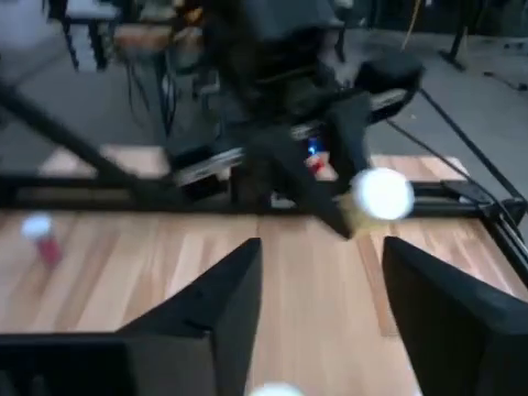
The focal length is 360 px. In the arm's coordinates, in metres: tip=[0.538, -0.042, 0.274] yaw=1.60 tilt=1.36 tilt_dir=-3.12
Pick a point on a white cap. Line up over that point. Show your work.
White cap: pixel (383, 191)
Spot straight below the gripper: below the image
Offset right in the image ≈ 0.031 m
Offset up in the image ≈ 0.059 m
Image right, in the arm's axes = (cos(yaw), sin(yaw)) = (cos(1.60), sin(1.60)) = (-0.029, 1.000)
Image up, in the arm's axes = (-sin(yaw), cos(yaw)) = (-1.000, -0.029)
Move = offset right × image right + offset up × image up = 0.031 × (-0.029, 1.000) + 0.059 × (-1.000, -0.029) = (-0.060, 0.029) m
New position = tip + move = (0.538, -0.042) + (-0.060, 0.029) = (0.478, -0.013) m
Distance to move = √((-0.060)² + 0.029²) = 0.067 m
Already lined up (within 0.02 m)? 0.067 ≥ 0.02, so no
